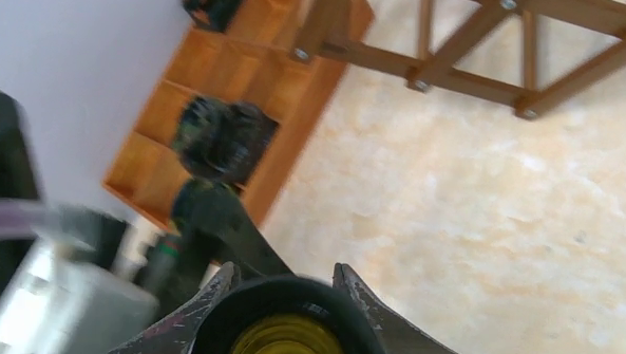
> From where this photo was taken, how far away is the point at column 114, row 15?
58.9 centimetres
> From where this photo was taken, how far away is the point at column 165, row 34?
64.8 centimetres
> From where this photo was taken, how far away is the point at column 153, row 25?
63.1 centimetres
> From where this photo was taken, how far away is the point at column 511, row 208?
39.9 centimetres
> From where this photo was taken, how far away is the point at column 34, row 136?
56.0 centimetres
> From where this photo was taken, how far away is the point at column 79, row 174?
61.8 centimetres
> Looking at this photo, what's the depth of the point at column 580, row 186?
37.9 centimetres
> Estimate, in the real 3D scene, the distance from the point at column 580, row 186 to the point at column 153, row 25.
54.8 centimetres
